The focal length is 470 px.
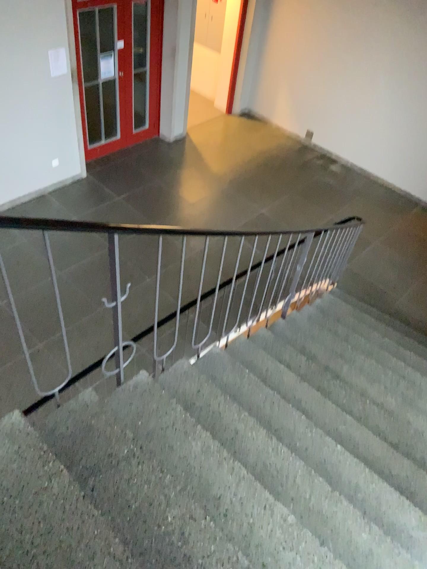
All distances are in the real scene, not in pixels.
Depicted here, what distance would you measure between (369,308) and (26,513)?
4118mm

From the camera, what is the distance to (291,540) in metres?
1.80

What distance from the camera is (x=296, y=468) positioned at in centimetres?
220

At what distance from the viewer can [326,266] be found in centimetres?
417

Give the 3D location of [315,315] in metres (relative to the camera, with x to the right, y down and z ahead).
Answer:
(0.89, 0.32, 4.09)

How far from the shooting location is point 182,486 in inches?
72.2

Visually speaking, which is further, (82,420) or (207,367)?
(207,367)

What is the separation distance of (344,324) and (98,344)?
2294 mm

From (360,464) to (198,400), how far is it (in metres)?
0.91

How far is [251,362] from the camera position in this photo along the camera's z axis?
9.60ft

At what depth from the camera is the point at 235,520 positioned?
1.81m

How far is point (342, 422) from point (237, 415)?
73cm

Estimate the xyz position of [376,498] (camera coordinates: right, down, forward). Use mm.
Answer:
(775, 1042, 2242)

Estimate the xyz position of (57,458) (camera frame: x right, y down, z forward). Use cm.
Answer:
(-55, 64, 168)

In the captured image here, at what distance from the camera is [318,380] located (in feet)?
10.1

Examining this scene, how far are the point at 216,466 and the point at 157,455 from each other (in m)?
0.26

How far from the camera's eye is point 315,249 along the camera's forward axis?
3.80m

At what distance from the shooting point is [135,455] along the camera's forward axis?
6.06ft

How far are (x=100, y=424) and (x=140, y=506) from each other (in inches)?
14.6
